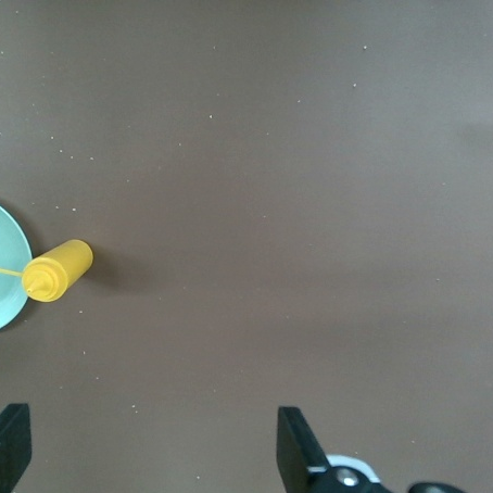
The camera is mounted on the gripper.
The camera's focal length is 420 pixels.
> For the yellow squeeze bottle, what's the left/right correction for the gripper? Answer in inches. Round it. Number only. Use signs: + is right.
-5
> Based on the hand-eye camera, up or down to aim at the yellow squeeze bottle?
up
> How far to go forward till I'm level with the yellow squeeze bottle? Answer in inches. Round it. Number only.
11
